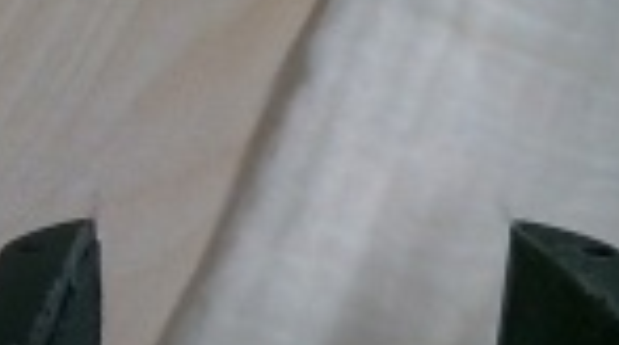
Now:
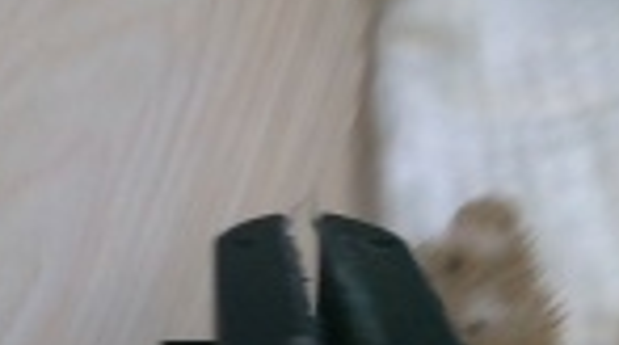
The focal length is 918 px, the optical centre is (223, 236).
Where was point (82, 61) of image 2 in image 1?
[172, 208]
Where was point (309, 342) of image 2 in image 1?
on the gripper
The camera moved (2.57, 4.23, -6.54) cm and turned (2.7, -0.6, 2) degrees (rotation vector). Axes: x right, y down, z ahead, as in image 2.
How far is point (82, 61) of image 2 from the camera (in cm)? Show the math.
Match in image 1: (172, 208)
Lens distortion: small
Corrected for the turn = (172, 208) rotated by (-2.7, 0.6, -2) degrees = (181, 253)
Disparity in y = 253 - 61 = 192 px
Pixels from centre = 253 - 236 = 17 px
Depth = (focal length × move down - pixels from centre × move ahead) / disparity = (918 × 4.23 - 17 × (-6.54)) / 192 = (3883.14 - (-111.18)) / 192 = 3994.32 / 192 = 20.8 cm
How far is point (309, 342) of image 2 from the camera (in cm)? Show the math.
Match in image 1: it moves with the camera, so can't triangulate
Depth ≈ 8.2 cm
